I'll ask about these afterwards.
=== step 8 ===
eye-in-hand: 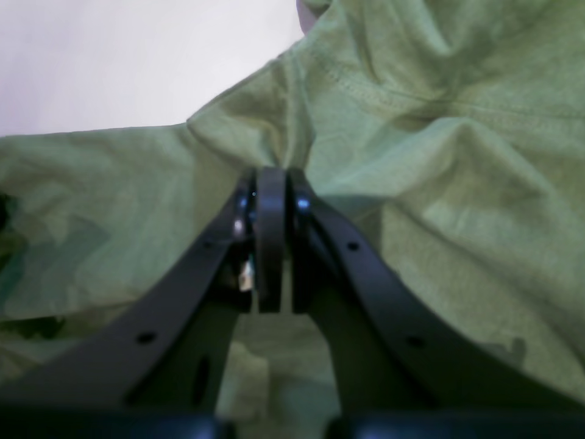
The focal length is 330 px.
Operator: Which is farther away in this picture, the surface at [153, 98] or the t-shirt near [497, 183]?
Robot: the surface at [153, 98]
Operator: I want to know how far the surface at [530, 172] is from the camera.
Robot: 14.0 centimeters
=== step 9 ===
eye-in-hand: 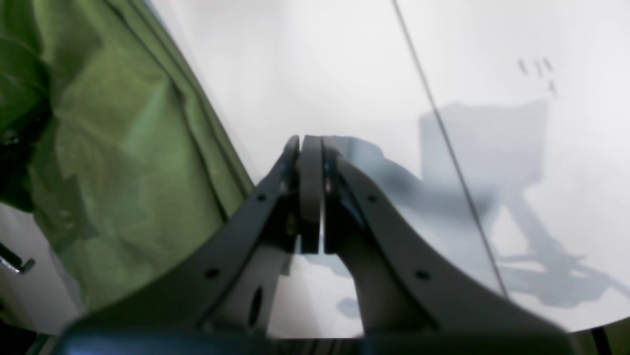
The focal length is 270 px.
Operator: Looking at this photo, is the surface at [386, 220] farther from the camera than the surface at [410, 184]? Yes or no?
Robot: no
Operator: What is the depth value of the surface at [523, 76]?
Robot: 10.6 centimeters
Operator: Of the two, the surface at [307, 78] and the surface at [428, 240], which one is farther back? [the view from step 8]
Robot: the surface at [307, 78]
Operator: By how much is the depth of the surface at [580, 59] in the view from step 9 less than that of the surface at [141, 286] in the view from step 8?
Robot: 7.6 centimeters
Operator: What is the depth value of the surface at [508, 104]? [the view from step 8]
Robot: 15.2 centimeters
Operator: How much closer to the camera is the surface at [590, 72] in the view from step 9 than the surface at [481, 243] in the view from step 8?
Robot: 3.8 centimeters
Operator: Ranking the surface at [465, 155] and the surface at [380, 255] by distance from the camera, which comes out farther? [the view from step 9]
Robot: the surface at [465, 155]
